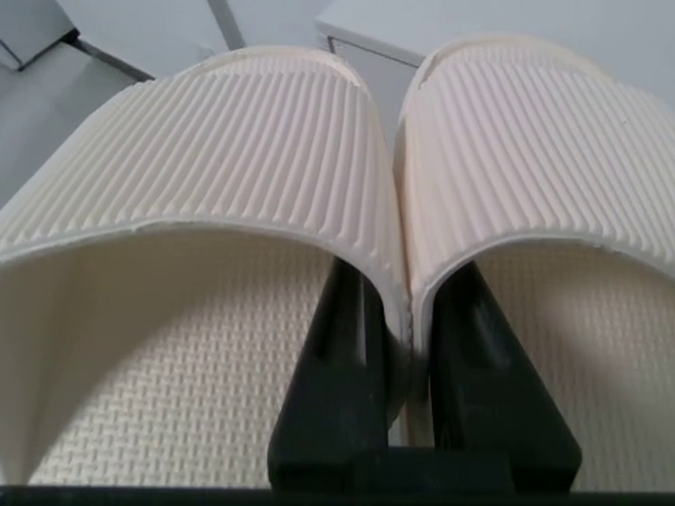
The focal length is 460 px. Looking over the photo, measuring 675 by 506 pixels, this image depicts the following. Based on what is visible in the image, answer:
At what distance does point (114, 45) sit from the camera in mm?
1662

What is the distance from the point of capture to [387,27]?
1.111 ft

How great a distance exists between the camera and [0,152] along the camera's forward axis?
1.712m

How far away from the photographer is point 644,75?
274 mm

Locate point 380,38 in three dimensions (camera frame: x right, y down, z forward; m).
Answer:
(0.031, -0.156, 0.332)

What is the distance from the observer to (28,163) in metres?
1.666

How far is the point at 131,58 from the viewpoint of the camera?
166.5cm

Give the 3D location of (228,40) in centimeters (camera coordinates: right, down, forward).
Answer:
(-25.6, -50.3, 109.7)

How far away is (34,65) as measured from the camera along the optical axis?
1895 mm

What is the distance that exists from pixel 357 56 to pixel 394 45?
38 millimetres

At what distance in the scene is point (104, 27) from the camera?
5.229 feet

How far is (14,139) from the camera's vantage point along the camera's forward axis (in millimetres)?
1732

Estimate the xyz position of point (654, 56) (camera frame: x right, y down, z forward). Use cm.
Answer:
(20.3, -12.6, 28.0)
